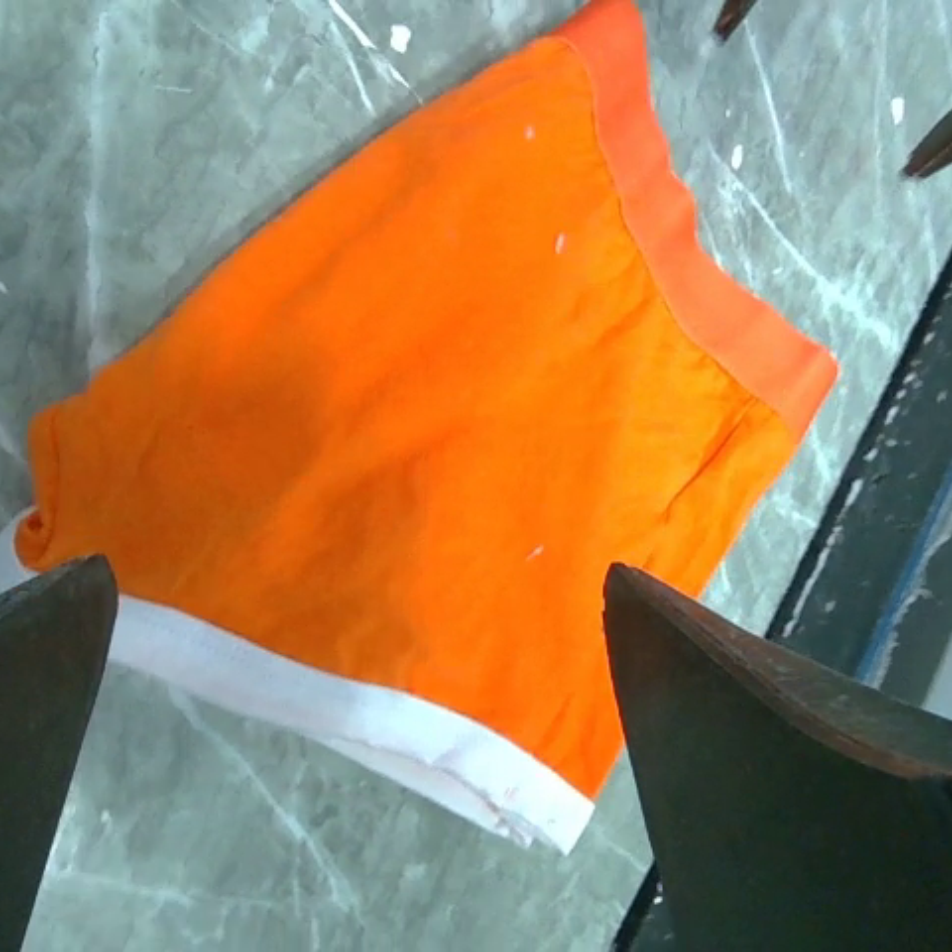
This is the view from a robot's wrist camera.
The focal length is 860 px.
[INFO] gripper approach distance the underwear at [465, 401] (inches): 3.3
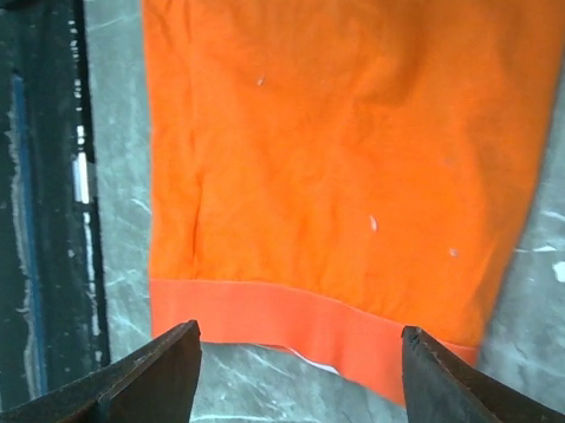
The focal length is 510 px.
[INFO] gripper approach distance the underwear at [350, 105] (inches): 4.0
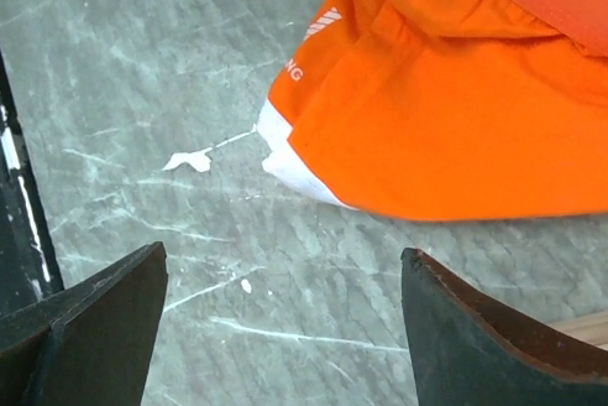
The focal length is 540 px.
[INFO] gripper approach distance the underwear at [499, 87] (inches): 4.3
